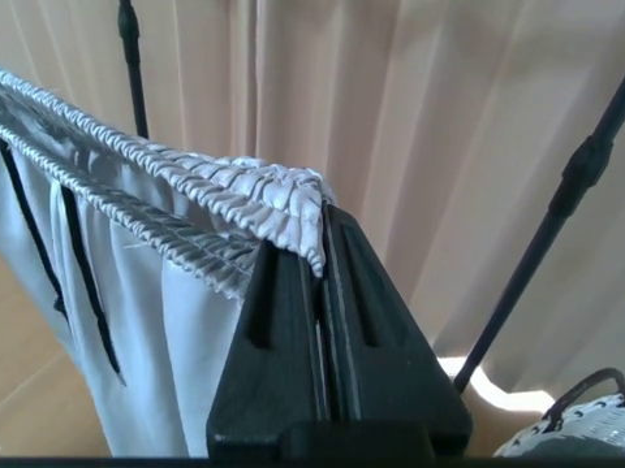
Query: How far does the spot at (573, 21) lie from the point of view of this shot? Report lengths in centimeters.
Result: about 64.5 cm
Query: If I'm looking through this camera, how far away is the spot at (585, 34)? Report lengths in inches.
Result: about 25.5 in
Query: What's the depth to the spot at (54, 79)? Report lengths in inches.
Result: about 49.0 in
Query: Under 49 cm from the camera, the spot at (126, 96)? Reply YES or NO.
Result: NO
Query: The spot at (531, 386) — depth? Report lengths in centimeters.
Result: about 109.7 cm
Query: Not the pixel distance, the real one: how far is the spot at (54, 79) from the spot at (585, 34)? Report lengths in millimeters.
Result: about 1357 mm
